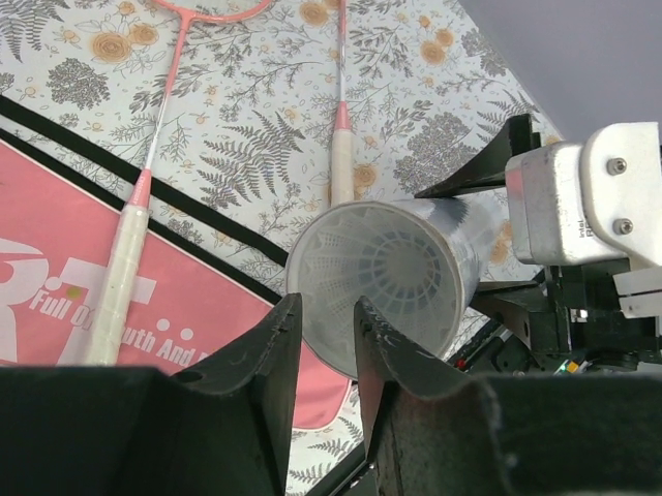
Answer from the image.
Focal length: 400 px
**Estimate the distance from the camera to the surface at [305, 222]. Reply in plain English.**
The depth of the surface at [305, 222] is 471 millimeters.

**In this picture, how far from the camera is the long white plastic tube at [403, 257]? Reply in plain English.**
The long white plastic tube at [403, 257] is at a depth of 167 millimeters.

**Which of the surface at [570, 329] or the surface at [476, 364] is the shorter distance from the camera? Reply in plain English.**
Measured from the camera, the closer of the surface at [570, 329] and the surface at [476, 364] is the surface at [570, 329].

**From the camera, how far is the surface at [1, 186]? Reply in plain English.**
In this image, the depth of the surface at [1, 186] is roughly 375 millimeters.

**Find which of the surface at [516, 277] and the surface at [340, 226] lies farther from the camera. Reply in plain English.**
Comparing the surface at [340, 226] and the surface at [516, 277], the more distant object is the surface at [516, 277].

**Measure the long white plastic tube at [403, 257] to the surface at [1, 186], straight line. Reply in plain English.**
Straight-line distance, the long white plastic tube at [403, 257] to the surface at [1, 186]: 404 millimeters.

